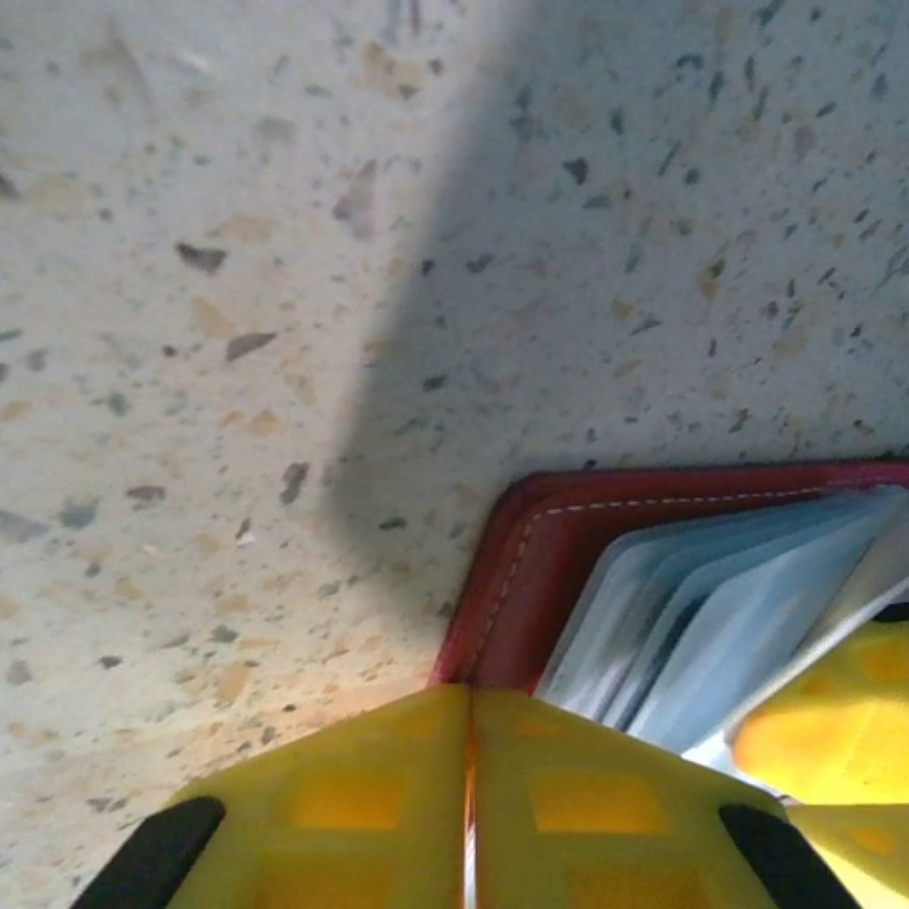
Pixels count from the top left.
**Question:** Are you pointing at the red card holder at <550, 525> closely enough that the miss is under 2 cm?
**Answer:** no

